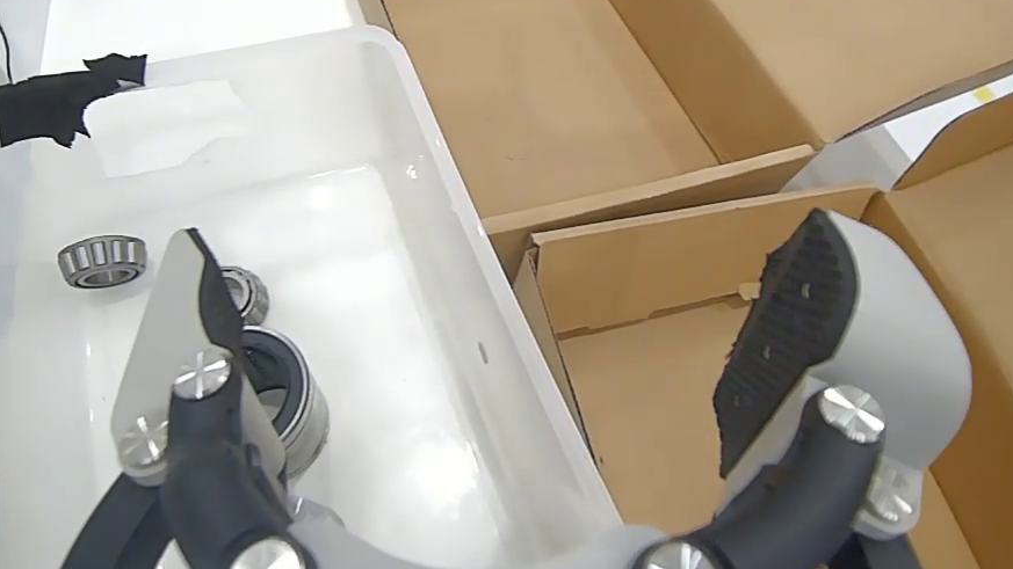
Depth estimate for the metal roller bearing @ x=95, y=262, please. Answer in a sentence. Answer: From where the picture was taken, the metal roller bearing @ x=95, y=262 is about 26.0 centimetres away.
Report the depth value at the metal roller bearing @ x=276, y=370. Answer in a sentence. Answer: The distance from the camera to the metal roller bearing @ x=276, y=370 is 21.6 centimetres.
